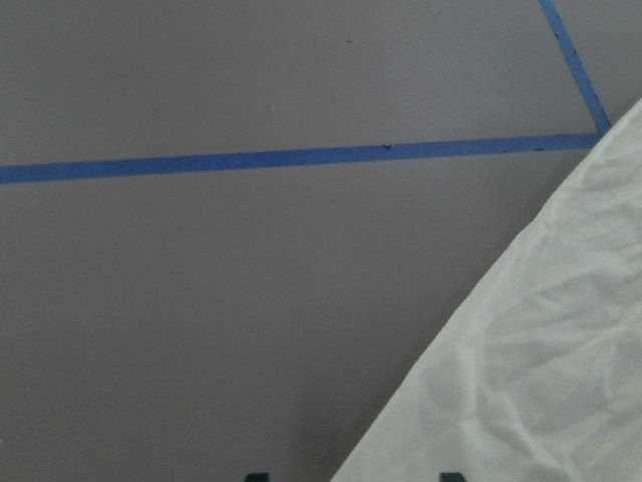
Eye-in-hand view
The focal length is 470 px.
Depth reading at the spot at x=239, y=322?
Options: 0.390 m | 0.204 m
0.204 m
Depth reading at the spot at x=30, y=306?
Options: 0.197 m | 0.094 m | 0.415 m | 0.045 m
0.197 m
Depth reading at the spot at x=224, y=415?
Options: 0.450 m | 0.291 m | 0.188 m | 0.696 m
0.188 m
